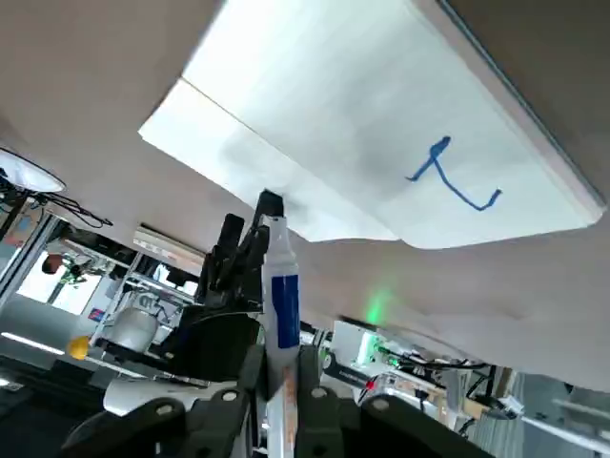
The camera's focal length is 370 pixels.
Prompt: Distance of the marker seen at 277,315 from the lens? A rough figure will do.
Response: 0.14 meters

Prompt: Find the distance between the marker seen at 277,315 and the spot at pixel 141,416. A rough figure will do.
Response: 0.06 meters

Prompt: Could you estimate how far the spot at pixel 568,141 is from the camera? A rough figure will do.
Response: 0.17 meters

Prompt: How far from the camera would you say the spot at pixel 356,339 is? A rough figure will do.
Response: 0.93 meters

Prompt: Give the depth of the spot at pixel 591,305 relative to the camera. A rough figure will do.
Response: 0.32 meters

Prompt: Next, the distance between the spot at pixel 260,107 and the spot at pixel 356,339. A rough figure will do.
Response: 0.80 meters

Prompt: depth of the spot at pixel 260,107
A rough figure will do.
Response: 0.22 meters

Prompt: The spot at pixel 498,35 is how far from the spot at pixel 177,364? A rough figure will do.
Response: 0.28 meters

